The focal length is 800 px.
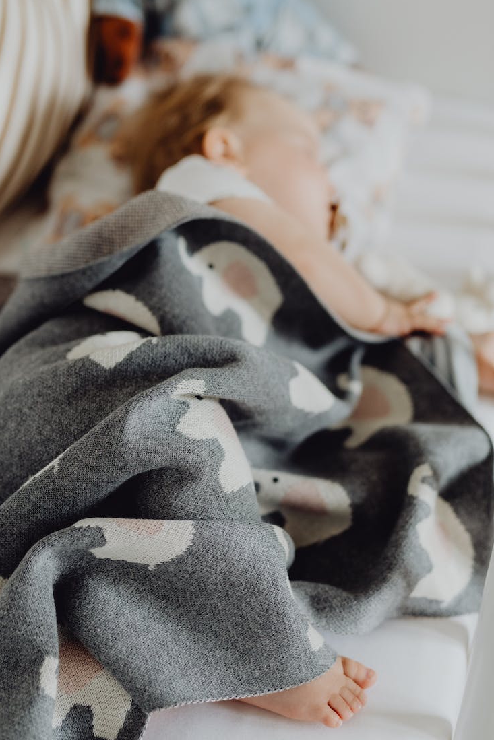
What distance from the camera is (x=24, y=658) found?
1.67ft

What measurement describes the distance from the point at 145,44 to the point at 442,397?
0.76 metres

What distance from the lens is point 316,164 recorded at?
0.99m

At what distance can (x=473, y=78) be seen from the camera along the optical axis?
1.28 meters

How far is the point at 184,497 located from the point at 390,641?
0.66 ft

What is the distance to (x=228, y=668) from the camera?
0.55 m

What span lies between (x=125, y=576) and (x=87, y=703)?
0.09 meters

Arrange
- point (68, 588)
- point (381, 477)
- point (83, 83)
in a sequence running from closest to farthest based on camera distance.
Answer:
1. point (68, 588)
2. point (381, 477)
3. point (83, 83)

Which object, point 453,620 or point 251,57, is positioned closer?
point 453,620

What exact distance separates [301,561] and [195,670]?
6.3 inches

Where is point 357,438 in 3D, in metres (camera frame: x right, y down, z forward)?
(0.11, 0.06, 0.77)

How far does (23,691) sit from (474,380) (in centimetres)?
54

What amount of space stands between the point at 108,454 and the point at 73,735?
18cm

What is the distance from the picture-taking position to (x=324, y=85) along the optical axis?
3.73ft

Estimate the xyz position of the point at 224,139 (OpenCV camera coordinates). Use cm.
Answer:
(-3, -26, 91)

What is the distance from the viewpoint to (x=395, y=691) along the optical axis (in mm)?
580

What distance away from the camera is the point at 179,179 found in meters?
0.81

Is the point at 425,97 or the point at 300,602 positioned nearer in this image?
the point at 300,602

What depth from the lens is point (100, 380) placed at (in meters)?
0.62

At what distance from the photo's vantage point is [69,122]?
1123 millimetres

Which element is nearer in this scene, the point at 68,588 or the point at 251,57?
the point at 68,588

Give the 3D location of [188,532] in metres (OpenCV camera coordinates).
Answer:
(-0.04, 0.11, 0.55)

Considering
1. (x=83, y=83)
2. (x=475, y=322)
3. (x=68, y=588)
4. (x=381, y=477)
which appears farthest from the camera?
(x=83, y=83)
